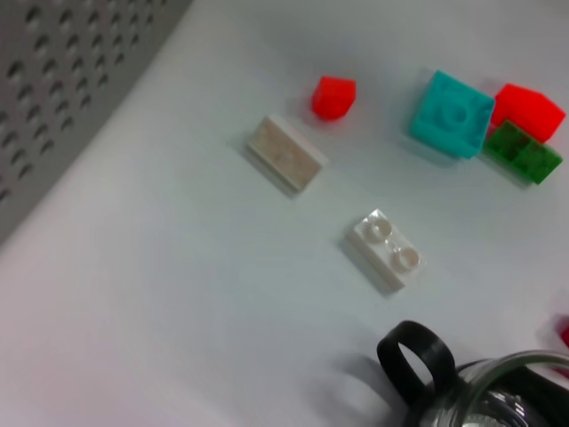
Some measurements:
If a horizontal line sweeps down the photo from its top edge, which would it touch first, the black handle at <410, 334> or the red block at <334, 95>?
the red block
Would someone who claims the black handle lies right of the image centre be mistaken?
no
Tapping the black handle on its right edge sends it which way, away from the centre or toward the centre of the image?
toward the centre
